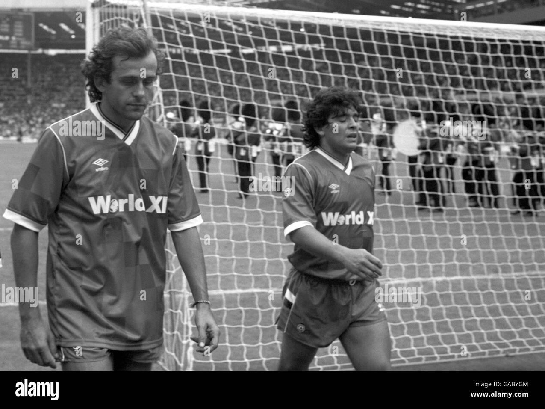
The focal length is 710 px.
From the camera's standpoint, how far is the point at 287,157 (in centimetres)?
1492

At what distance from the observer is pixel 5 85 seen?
46.9 m

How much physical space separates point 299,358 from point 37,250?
4.76ft

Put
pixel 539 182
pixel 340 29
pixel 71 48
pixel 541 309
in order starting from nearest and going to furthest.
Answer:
pixel 541 309 → pixel 539 182 → pixel 340 29 → pixel 71 48

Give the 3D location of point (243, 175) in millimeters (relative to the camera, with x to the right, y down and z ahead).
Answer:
(-577, -565, 13906)

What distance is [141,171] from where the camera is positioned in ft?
8.14

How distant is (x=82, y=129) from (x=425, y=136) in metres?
10.2

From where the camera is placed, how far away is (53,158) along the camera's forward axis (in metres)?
2.34

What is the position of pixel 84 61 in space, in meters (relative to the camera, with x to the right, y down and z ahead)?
(-0.69, -0.53, 2.62)

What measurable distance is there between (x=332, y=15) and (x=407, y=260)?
3.54 metres

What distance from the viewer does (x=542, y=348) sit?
5.15 metres

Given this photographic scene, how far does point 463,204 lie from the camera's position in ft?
42.4

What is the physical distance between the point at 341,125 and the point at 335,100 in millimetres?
129

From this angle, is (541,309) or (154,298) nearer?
(154,298)

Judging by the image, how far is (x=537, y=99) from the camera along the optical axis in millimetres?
12825

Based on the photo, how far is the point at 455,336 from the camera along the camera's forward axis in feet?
17.4

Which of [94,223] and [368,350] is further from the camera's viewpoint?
[368,350]

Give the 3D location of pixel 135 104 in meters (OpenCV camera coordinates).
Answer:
(-0.47, -0.34, 2.42)

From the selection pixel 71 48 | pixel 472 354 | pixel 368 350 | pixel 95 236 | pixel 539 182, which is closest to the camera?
pixel 95 236

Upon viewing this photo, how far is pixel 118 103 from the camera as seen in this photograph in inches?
95.7

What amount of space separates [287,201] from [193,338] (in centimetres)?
95

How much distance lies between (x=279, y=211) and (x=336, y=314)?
7173 mm

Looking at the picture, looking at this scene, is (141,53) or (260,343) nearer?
(141,53)
